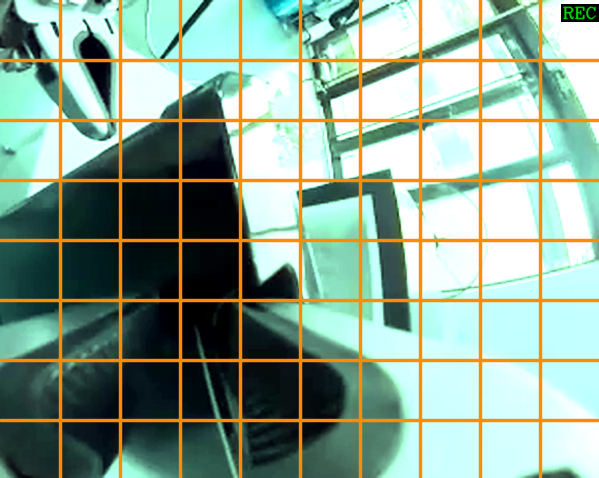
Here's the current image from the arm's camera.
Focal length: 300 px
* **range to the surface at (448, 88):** 3.12m
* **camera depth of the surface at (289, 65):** 3.17m
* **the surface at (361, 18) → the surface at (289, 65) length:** 1.42m
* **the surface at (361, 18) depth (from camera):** 3.53m
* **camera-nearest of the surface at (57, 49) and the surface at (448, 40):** the surface at (57, 49)
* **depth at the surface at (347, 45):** 3.64m
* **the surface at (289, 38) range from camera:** 3.35m
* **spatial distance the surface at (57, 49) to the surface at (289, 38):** 3.97m
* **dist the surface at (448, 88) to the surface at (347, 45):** 1.45m
